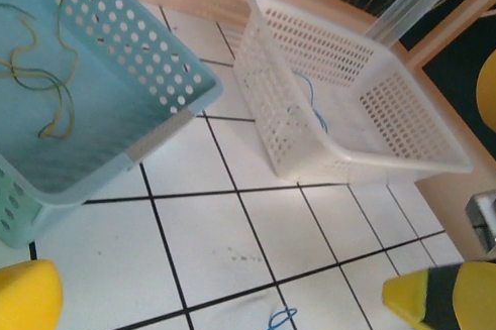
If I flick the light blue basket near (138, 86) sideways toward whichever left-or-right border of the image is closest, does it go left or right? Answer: left
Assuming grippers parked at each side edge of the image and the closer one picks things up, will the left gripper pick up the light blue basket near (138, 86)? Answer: yes
